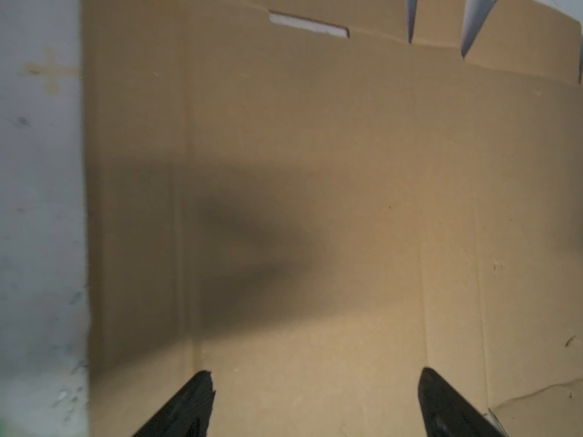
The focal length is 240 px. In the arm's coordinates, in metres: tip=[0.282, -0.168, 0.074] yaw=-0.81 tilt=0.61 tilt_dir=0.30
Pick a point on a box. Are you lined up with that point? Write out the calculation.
Box: pixel (351, 189)
Spot straight below the gripper: (279, 331)
Gap right in the picture ≈ 0.052 m
Gap up in the picture ≈ 0.090 m
Picture right, in the arm's axes = (cos(yaw), sin(yaw)) = (cos(-0.81), sin(-0.81)) = (0.689, -0.724)
Picture up, in the arm's axes = (-sin(yaw), cos(yaw)) = (0.724, 0.689)
Move = gap right · picture right + gap up · picture up = 0.052 · (0.689, -0.724) + 0.090 · (0.724, 0.689) = (0.101, 0.024) m
Goal = tip + move = (0.282, -0.168) + (0.101, 0.024) = (0.383, -0.144) m
Distance to move = √(0.101² + 0.024²) = 0.104 m
Lined up (within 0.02 m)? 0.104 ≥ 0.02, so no
